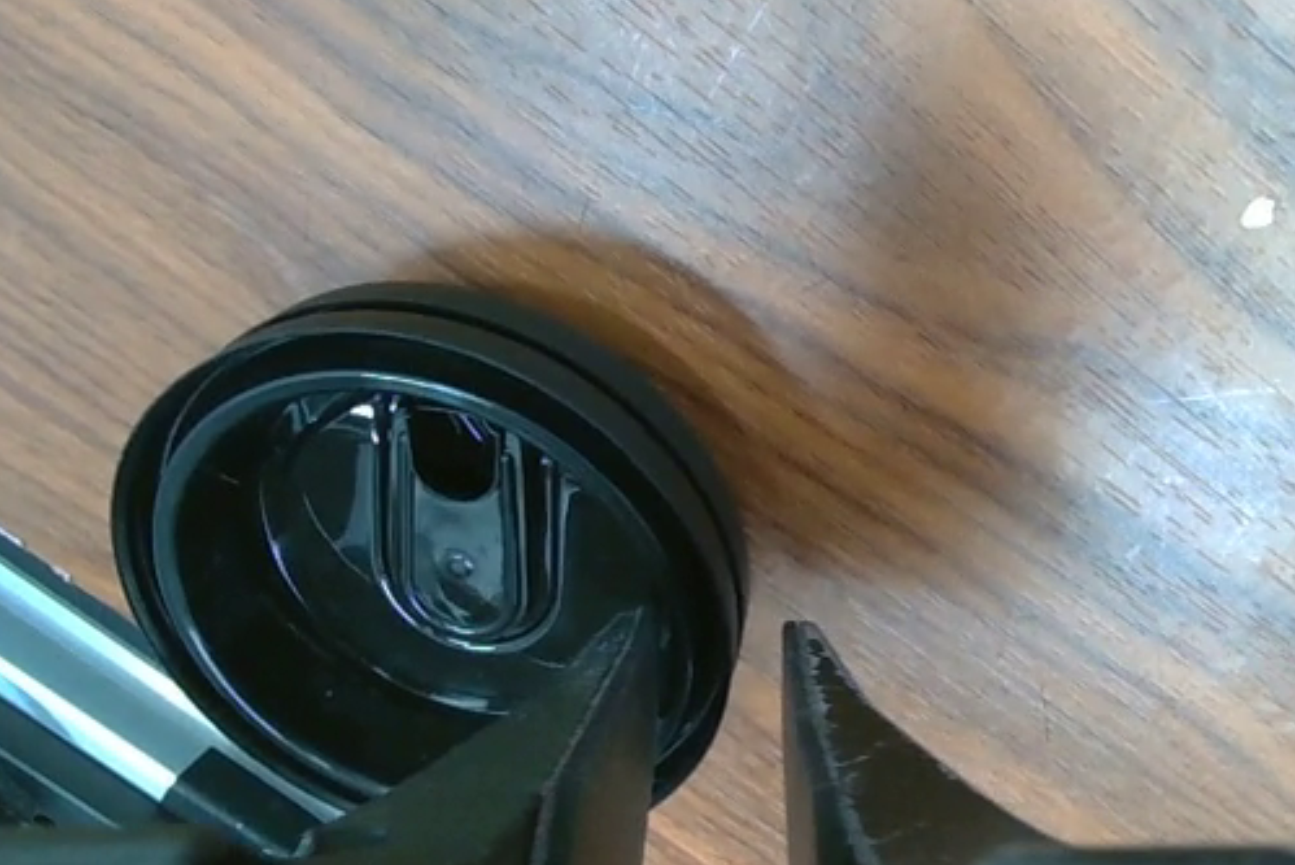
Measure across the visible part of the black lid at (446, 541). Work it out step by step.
True size: about 9.6 cm
Edges: (115, 547), (740, 536)
Size in pixels = sqrt((740 - 115)^2 + (547 - 536)^2) = 625 px
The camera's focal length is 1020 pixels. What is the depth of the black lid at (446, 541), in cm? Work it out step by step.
Distance from the camera = focal length * true size / size in pixels = 1020 * 9.6 / 625 = 15.7 cm
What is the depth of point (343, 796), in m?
0.17
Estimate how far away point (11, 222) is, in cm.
17.3
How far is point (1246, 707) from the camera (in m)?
0.16
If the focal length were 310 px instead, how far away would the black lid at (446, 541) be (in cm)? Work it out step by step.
Distance from the camera = focal length * true size / size in pixels = 310 * 9.6 / 625 = 4.8 cm
